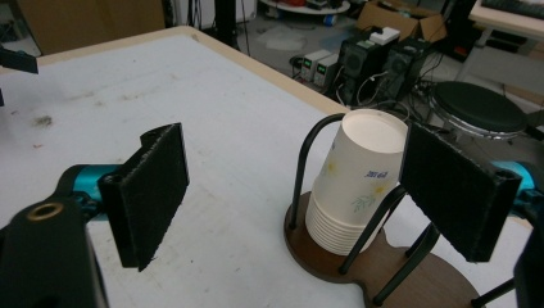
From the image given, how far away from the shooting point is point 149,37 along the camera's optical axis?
653mm

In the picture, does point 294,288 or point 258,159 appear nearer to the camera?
point 294,288

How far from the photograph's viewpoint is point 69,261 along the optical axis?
50 mm

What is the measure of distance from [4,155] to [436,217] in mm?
457

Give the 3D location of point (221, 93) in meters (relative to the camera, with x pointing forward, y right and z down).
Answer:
(0.484, -0.088, -0.105)

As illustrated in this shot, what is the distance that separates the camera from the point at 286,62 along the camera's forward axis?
2091mm

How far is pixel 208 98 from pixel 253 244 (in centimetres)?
27.7

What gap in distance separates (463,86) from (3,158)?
4.303ft

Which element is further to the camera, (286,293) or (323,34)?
(323,34)

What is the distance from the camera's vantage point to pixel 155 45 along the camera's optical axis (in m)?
0.601

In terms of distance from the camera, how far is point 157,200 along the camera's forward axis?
8.4 centimetres

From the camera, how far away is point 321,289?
25.8 centimetres

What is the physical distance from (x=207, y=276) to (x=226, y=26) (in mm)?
1424

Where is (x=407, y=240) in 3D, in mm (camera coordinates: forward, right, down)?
(303, 148, 95)

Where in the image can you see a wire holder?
[359, 257]

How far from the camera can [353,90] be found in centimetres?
160.4

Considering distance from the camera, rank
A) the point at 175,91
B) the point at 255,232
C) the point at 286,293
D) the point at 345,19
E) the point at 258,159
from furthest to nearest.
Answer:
1. the point at 345,19
2. the point at 175,91
3. the point at 258,159
4. the point at 255,232
5. the point at 286,293

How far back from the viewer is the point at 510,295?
0.269 m
